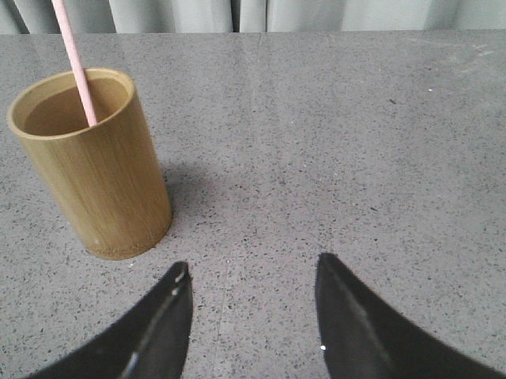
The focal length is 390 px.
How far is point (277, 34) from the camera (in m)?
0.597
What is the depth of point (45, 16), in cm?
63.9
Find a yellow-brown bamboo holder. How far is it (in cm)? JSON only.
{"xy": [99, 178], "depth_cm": 25.2}
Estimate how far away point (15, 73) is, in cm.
54.7
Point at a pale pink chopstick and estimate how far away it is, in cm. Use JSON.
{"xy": [72, 58], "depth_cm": 26.7}
